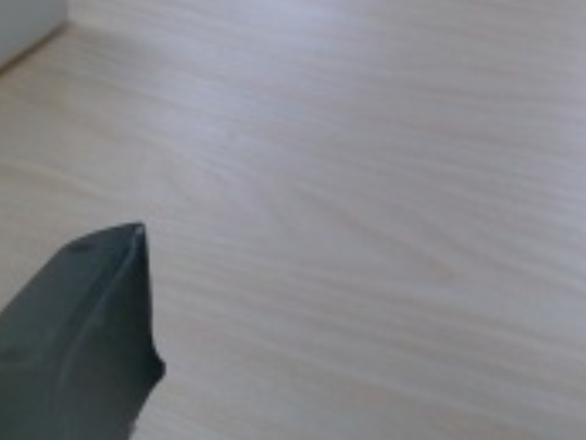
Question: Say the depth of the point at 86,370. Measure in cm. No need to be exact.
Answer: From the viewpoint of this photo, the point at 86,370 is 8 centimetres away.

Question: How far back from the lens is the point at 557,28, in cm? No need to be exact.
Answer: The camera sees the point at 557,28 at a depth of 37 centimetres.

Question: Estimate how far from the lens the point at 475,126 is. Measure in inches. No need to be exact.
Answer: In this image, the depth of the point at 475,126 is roughly 12 inches.

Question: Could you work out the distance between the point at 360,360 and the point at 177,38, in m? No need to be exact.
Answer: distance from the point at 360,360 to the point at 177,38 is roughly 0.21 metres

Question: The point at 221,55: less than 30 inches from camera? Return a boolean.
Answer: True

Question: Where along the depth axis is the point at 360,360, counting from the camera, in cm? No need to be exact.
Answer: The estimated depth of the point at 360,360 from the camera is 22 centimetres.

